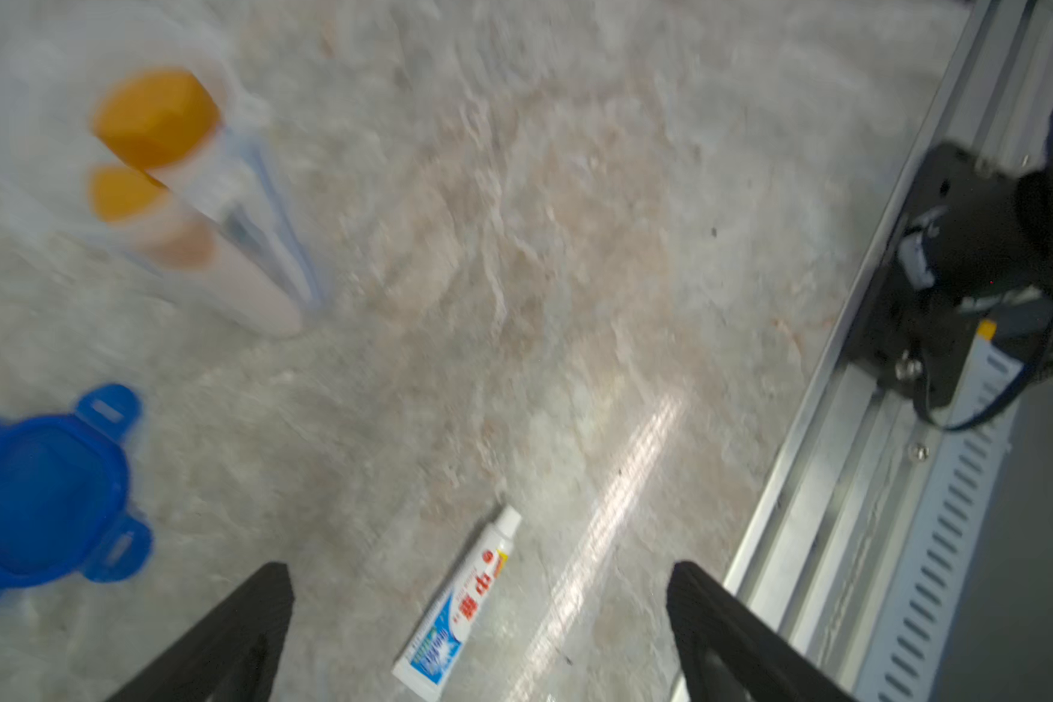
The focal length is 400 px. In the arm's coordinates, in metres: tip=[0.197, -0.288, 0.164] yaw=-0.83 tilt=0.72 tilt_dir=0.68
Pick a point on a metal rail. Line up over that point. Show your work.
Metal rail: pixel (850, 480)
Going straight down, the gripper lands at: (470, 506)
Gap right in the image ≈ 0.244 m
Gap up in the image ≈ 0.012 m
Image right, in the arm's axes = (cos(yaw), sin(yaw)) = (cos(-0.83), sin(-0.83)) = (0.675, -0.738)
Image up, in the arm's axes = (-sin(yaw), cos(yaw)) = (0.738, 0.675)
Move = gap right × image right + gap up × image up = 0.244 × (0.675, -0.738) + 0.012 × (0.738, 0.675) = (0.174, -0.172) m
New position = tip + move = (0.197, -0.288) + (0.174, -0.172) = (0.371, -0.460) m
Distance to move = √(0.174² + (-0.172)²) = 0.245 m
Already lined up (within 0.02 m)? 0.245 ≥ 0.02, so no
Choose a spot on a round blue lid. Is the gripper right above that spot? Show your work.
Round blue lid: pixel (39, 500)
Going straight down, the gripper lands at: (470, 506)
Gap right in the image ≈ -0.240 m
Gap up in the image ≈ 0.006 m
Image right, in the arm's axes = (cos(yaw), sin(yaw)) = (cos(-0.83), sin(-0.83)) = (0.675, -0.738)
Image up, in the arm's axes = (-sin(yaw), cos(yaw)) = (0.738, 0.675)
Move = gap right × image right + gap up × image up = -0.240 × (0.675, -0.738) + 0.006 × (0.738, 0.675) = (-0.158, 0.181) m
New position = tip + move = (0.197, -0.288) + (-0.158, 0.181) = (0.039, -0.107) m
Distance to move = √((-0.158)² + 0.181²) = 0.240 m
Lined up (within 0.02 m)? 0.240 ≥ 0.02, so no
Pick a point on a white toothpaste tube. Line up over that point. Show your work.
White toothpaste tube: pixel (462, 600)
Going straight down, the gripper lands at: (470, 506)
Gap right in the image ≈ -0.004 m
Gap up in the image ≈ -0.043 m
Image right, in the arm's axes = (cos(yaw), sin(yaw)) = (cos(-0.83), sin(-0.83)) = (0.675, -0.738)
Image up, in the arm's axes = (-sin(yaw), cos(yaw)) = (0.738, 0.675)
Move = gap right × image right + gap up × image up = -0.004 × (0.675, -0.738) + (-0.043) × (0.738, 0.675) = (-0.034, -0.026) m
New position = tip + move = (0.197, -0.288) + (-0.034, -0.026) = (0.163, -0.314) m
Distance to move = √((-0.034)² + (-0.026)²) = 0.043 m
Already lined up (within 0.02 m)? 0.043 ≥ 0.02, so no
